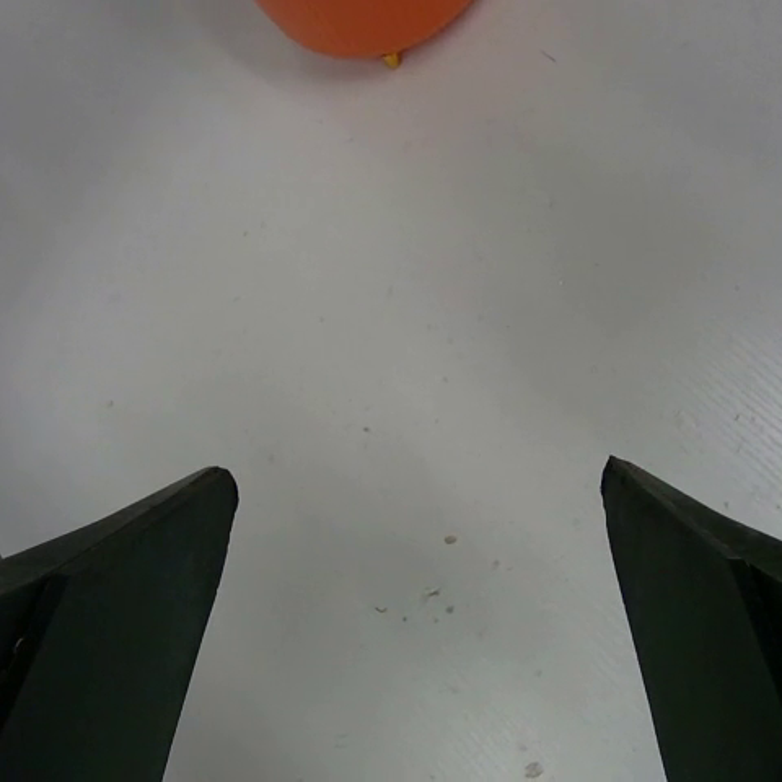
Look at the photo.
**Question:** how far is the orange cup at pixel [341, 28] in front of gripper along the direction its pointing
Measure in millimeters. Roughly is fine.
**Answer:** The orange cup at pixel [341, 28] is 262 mm ahead.

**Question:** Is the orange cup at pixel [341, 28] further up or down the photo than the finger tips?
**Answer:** In the photo, the orange cup at pixel [341, 28] appears further up.

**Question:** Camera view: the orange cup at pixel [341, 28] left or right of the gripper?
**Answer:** Left for the orange cup at pixel [341, 28].

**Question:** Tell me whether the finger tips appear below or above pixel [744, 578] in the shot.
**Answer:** In the shot, the finger tips are above pixel [744, 578].

